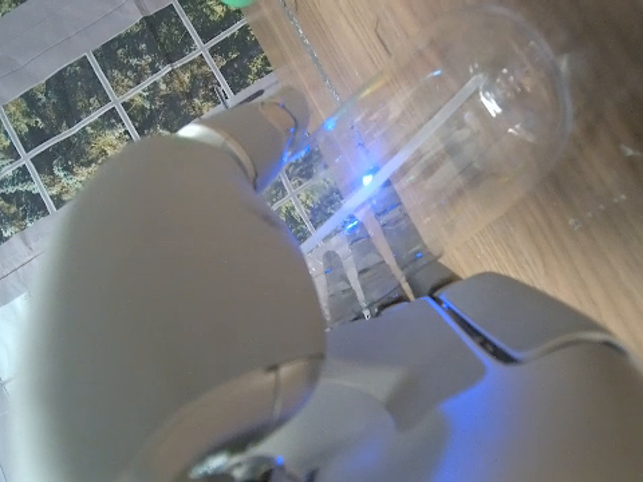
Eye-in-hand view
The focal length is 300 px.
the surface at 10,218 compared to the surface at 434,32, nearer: surface at 434,32
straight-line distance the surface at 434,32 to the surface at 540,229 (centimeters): 10.2
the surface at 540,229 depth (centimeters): 14.2
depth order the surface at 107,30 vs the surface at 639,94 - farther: surface at 107,30
